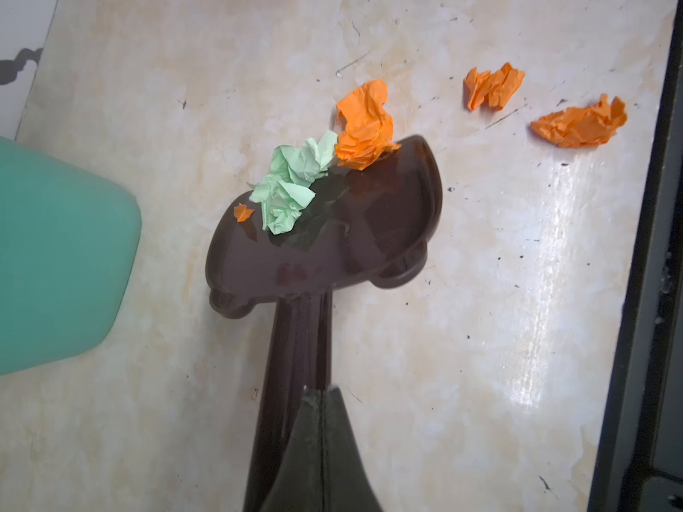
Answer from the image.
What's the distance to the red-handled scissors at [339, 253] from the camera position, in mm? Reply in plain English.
I'd need a view that shows the red-handled scissors, and this one doesn't.
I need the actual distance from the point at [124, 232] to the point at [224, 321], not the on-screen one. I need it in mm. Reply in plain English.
It's about 143 millimetres.
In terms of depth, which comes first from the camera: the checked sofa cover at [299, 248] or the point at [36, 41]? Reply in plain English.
I don't see any checked sofa cover in this image.
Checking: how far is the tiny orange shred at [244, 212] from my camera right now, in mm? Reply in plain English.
257 millimetres.
